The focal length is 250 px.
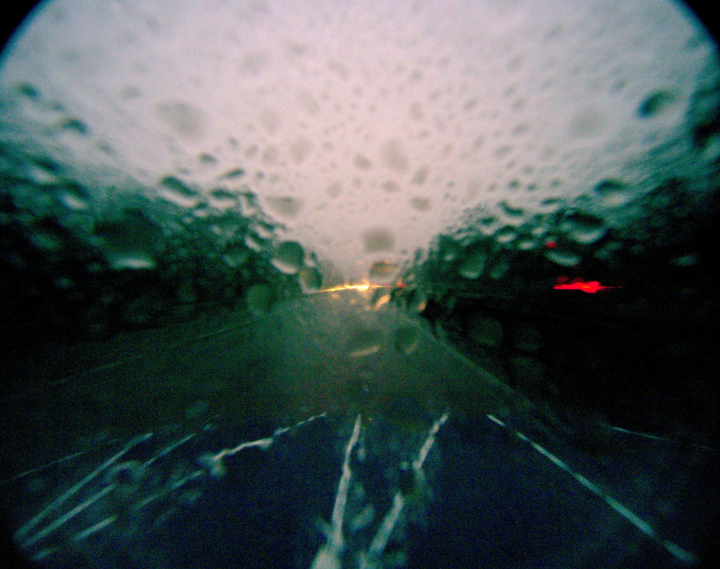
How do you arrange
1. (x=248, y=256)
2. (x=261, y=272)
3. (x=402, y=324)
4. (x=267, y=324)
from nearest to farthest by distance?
(x=402, y=324) < (x=267, y=324) < (x=261, y=272) < (x=248, y=256)

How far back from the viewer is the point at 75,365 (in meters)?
6.08

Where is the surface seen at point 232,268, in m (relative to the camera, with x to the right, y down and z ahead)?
(-22.27, -3.21, 43.77)

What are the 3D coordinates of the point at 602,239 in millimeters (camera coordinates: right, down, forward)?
(39446, -7858, 41407)

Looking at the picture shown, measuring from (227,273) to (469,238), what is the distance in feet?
194

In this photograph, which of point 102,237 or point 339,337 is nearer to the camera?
point 339,337

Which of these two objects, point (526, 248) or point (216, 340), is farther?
point (526, 248)

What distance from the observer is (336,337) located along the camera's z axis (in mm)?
8246

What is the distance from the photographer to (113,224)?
1959 inches

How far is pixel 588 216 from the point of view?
43.7 meters

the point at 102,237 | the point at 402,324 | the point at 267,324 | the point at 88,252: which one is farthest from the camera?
the point at 102,237

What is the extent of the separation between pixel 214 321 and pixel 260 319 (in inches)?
98.2

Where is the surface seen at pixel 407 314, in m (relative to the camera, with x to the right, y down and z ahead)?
(2.48, 1.47, 13.57)

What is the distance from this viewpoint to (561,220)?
68.1m

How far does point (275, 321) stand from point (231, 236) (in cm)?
4527

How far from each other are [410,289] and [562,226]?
6964cm

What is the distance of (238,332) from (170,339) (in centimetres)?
219

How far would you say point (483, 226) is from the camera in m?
65.2

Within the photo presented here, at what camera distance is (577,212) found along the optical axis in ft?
141

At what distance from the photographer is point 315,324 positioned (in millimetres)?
11278

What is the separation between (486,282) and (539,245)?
953 inches

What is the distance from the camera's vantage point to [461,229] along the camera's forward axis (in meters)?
68.1

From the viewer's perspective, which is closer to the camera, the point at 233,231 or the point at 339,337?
the point at 339,337
